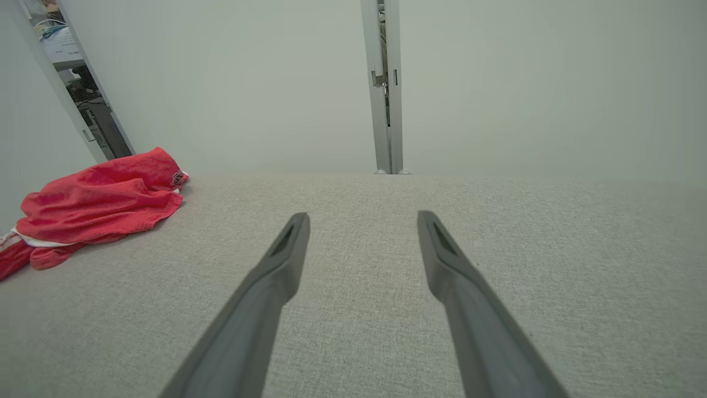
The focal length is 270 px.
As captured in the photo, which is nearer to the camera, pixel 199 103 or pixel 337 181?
pixel 337 181

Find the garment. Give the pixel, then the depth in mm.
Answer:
(100, 204), 374 mm

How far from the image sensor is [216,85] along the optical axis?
0.80 metres

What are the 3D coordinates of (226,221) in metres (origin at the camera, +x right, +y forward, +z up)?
(-0.181, 0.387, -0.035)

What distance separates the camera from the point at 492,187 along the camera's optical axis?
39.4 cm

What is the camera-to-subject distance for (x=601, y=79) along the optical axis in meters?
0.54

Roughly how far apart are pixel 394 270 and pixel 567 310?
14.3 centimetres

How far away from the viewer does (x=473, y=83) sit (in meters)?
0.61

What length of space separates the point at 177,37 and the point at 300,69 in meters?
0.39

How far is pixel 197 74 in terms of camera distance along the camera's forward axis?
802 millimetres

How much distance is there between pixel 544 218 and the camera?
31.6 cm

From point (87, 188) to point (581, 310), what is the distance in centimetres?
57.5

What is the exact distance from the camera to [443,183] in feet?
1.37

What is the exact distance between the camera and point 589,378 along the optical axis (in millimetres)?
173

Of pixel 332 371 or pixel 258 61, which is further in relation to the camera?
pixel 258 61

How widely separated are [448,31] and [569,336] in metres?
0.60

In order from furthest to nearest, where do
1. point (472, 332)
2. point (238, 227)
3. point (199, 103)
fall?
1. point (199, 103)
2. point (238, 227)
3. point (472, 332)

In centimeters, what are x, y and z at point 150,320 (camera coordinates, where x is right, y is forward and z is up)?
(-19.8, 25.9, -11.9)
